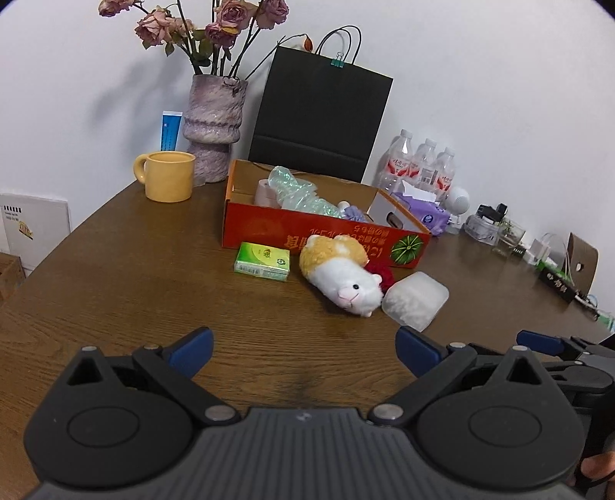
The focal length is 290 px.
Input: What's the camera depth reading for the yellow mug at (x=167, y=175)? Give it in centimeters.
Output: 45
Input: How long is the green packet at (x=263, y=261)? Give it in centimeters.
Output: 7
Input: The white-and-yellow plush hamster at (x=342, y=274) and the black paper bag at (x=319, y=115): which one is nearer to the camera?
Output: white-and-yellow plush hamster
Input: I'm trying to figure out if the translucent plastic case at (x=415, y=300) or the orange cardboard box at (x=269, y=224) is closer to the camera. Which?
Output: translucent plastic case
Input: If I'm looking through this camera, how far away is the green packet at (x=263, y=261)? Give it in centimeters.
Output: 35
